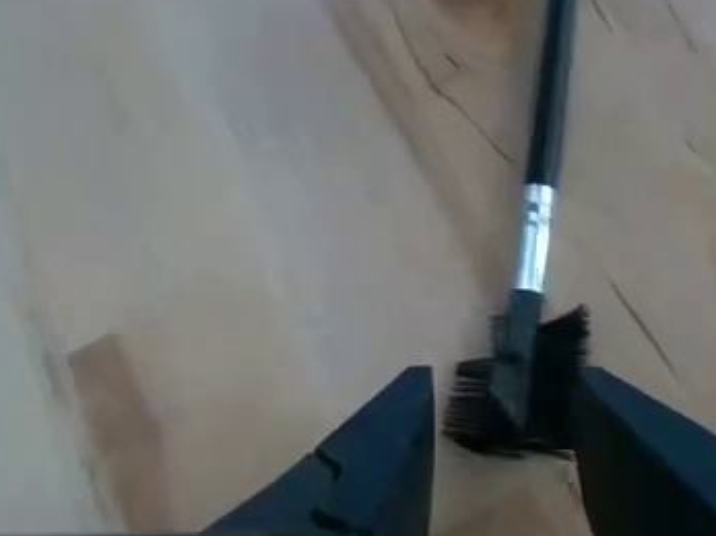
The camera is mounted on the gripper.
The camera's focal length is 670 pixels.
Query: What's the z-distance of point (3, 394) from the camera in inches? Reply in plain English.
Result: Depth: 5.9 inches.
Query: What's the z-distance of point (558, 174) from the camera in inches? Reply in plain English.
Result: Depth: 5.0 inches.
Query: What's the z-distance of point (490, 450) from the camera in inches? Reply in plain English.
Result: Depth: 4.7 inches.
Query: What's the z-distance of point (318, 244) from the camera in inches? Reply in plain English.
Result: Depth: 5.5 inches.
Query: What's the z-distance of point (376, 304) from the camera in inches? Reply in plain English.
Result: Depth: 5.2 inches.
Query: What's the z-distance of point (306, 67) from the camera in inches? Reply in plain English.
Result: Depth: 5.9 inches.
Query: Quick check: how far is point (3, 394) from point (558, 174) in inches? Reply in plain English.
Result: It comes to 4.9 inches.
